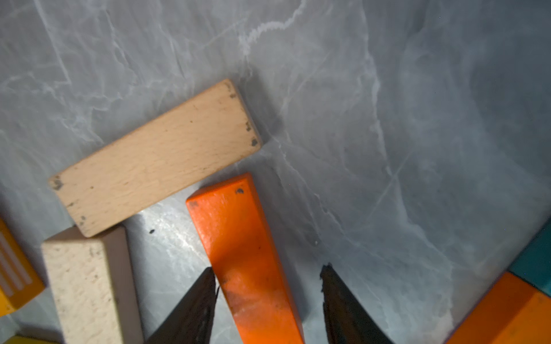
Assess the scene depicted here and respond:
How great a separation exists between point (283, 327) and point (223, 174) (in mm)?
77

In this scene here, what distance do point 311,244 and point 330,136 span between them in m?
0.054

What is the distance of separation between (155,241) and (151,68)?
82 millimetres

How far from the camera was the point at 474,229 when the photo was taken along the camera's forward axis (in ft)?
0.335

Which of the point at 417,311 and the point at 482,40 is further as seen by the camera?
the point at 417,311

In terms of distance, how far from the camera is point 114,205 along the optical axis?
8.6cm

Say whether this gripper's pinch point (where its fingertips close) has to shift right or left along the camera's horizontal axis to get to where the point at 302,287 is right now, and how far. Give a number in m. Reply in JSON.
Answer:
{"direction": "right", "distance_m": 0.018}

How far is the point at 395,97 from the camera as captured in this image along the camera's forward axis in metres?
0.091

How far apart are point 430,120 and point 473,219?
56 mm

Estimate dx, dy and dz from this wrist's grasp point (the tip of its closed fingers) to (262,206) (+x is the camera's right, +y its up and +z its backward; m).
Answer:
(-0.004, 0.032, -0.006)

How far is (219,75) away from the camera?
9.0 cm

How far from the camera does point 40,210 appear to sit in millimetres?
102

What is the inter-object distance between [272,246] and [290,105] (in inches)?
2.50

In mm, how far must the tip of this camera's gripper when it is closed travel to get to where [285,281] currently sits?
10

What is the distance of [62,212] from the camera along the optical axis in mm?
102

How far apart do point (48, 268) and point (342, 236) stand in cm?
14.6

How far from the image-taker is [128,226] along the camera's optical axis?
103 mm

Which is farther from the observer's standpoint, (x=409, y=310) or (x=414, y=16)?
(x=409, y=310)

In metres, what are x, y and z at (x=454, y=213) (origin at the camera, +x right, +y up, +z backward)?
(0.096, -0.022, -0.101)

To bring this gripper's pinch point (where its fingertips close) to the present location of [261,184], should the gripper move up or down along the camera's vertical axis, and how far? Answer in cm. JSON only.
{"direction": "up", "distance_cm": 4.3}

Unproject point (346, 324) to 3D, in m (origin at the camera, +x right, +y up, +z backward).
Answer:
(0.027, -0.051, -0.067)

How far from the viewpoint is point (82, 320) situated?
0.321ft

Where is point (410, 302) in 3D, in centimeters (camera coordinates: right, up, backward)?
(8.0, -7.1, -11.0)

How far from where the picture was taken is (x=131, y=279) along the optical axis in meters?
0.106
